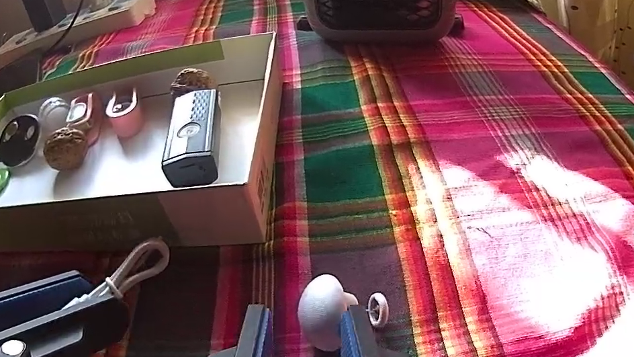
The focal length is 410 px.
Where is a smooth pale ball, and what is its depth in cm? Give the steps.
Location: (321, 307)
Edges: (311, 344), (337, 278)
Span in the image = sqrt((337 - 311)^2 + (344 - 278)^2) = 71 px
True span ≈ 2.4 cm
Distance = focal length * true span / span in the image = 410 * 2.4 / 71 = 13.9 cm
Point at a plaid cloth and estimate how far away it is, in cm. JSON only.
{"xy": [556, 259], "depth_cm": 15.1}
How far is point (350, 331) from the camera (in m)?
0.105
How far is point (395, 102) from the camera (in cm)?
24.0
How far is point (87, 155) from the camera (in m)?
0.244
